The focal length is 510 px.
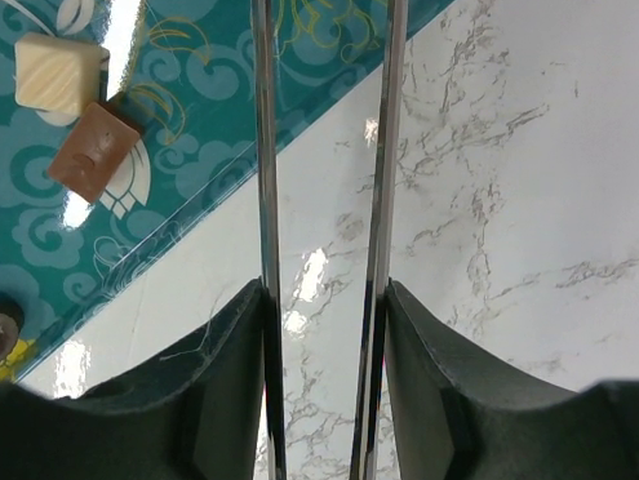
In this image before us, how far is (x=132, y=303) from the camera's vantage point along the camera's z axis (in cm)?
24.0

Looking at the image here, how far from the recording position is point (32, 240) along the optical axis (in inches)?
8.71

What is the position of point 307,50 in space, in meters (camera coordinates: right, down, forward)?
(-0.004, -0.073, 0.192)

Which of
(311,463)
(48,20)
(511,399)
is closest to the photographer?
(511,399)

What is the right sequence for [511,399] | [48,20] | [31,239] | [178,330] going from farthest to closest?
[178,330] → [31,239] → [48,20] → [511,399]

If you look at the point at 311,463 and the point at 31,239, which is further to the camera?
the point at 311,463

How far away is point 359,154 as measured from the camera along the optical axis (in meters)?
0.214

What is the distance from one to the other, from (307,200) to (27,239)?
0.403ft

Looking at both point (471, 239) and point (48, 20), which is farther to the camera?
point (471, 239)

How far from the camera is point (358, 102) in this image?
0.205 meters

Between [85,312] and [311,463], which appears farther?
[311,463]

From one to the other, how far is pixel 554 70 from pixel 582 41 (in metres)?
0.015

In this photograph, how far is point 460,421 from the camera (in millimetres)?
62

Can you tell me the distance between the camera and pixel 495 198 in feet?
0.732

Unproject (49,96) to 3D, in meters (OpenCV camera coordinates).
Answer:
(-0.098, -0.052, 0.182)

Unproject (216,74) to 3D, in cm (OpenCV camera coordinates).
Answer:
(-4.0, -6.5, 19.5)

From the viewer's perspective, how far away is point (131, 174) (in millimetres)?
210

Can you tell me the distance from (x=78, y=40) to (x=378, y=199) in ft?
0.442

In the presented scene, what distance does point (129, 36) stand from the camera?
18.8 cm

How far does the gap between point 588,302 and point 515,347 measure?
0.042 meters

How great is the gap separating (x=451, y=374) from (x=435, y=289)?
165 millimetres

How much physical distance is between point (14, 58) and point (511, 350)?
10.10 inches

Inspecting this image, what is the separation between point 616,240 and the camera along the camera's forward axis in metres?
0.233
